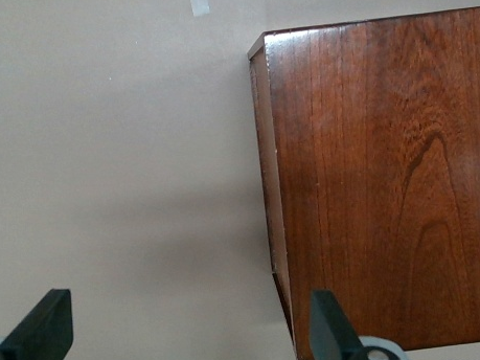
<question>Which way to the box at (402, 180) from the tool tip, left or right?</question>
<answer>right</answer>
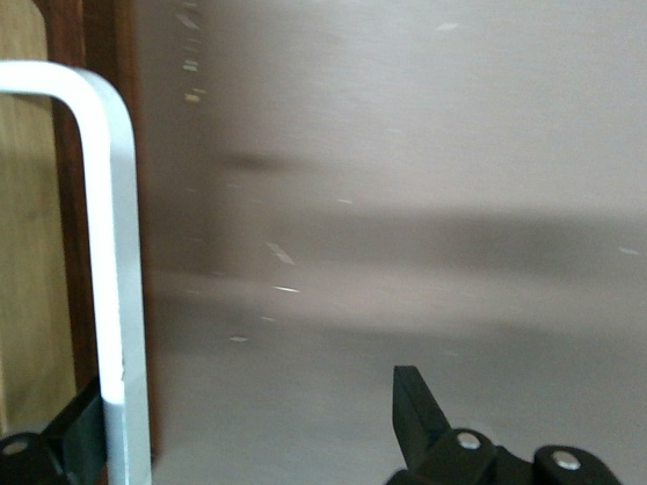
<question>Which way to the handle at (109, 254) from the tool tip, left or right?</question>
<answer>left</answer>
